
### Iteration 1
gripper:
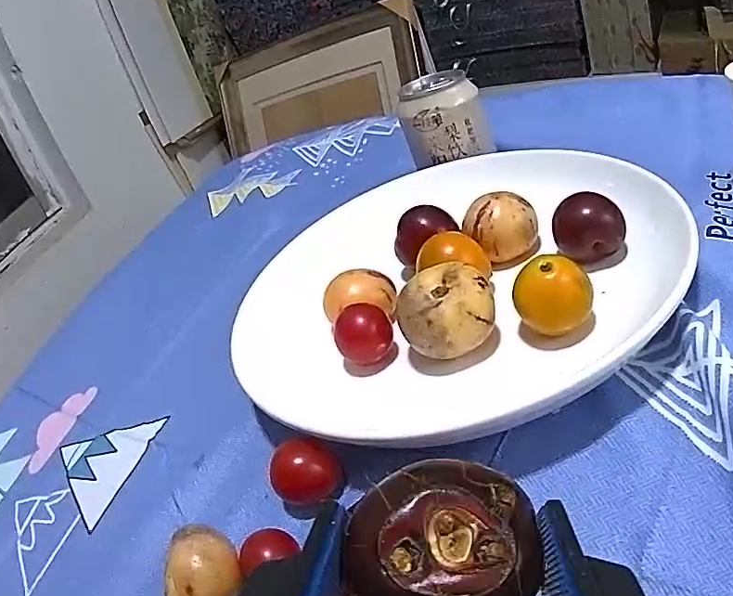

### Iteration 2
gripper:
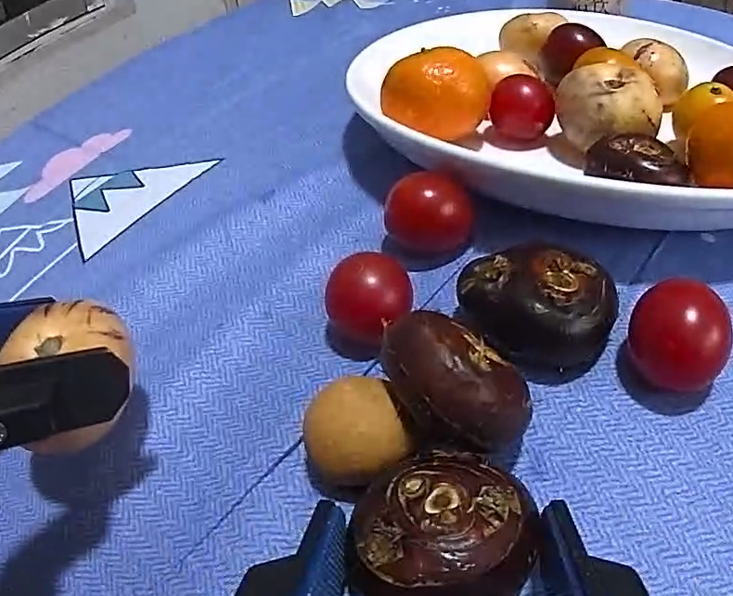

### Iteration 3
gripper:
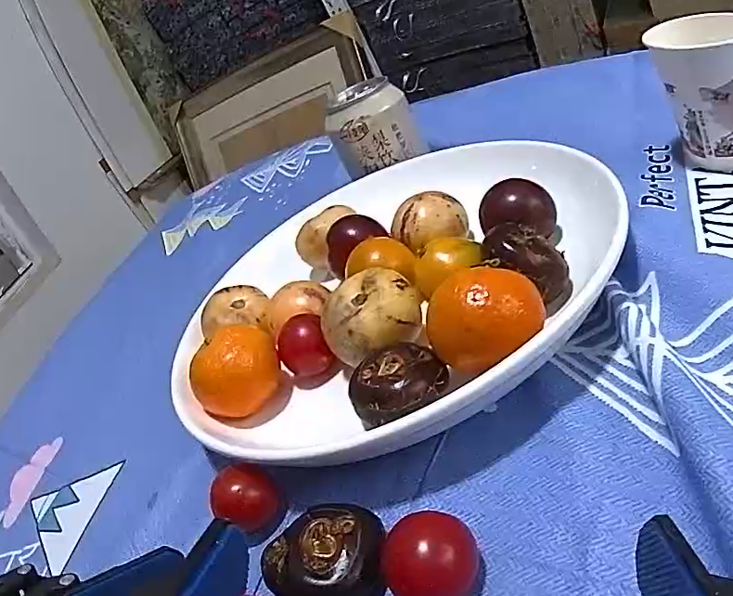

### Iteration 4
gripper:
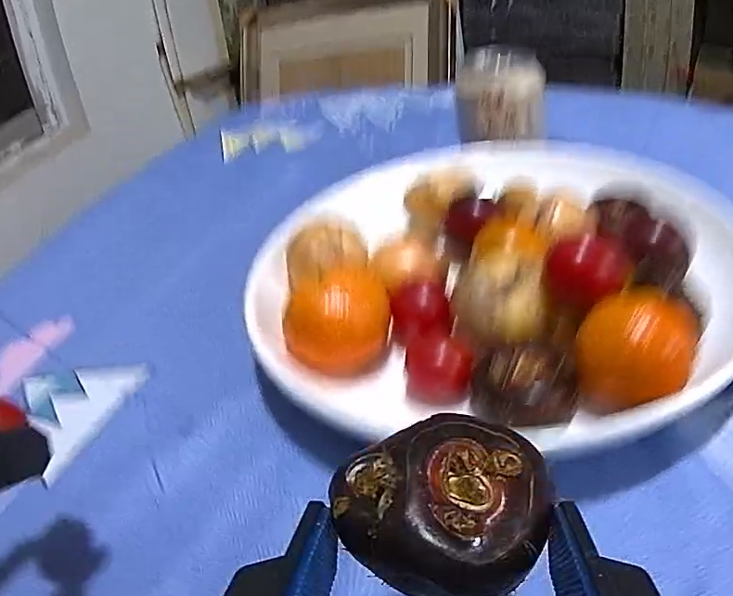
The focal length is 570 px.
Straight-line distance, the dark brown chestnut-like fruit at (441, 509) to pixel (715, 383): 0.126 meters.
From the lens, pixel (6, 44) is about 1.117 meters away.
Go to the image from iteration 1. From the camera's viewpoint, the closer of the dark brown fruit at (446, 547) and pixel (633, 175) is the dark brown fruit at (446, 547).
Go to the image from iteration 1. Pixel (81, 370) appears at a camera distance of 0.462 meters.
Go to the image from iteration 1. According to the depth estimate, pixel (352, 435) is 0.217 meters from the camera.
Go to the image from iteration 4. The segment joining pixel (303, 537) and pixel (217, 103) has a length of 1.689 meters.
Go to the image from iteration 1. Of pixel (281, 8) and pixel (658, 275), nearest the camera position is pixel (658, 275).
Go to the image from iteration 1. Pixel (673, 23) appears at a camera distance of 1.133 meters.
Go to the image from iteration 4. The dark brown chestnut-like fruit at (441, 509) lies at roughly 0.104 meters from the camera.
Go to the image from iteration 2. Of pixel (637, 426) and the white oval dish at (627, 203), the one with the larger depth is the white oval dish at (627, 203).
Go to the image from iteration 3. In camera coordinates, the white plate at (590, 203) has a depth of 0.273 meters.
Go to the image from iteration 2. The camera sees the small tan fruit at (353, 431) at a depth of 0.130 meters.
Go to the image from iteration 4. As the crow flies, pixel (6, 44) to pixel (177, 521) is 1.432 meters.
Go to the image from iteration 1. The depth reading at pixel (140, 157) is 1.502 meters.
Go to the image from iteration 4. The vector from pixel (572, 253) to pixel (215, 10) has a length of 1.628 meters.
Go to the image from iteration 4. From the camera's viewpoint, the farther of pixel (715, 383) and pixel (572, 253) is pixel (572, 253).
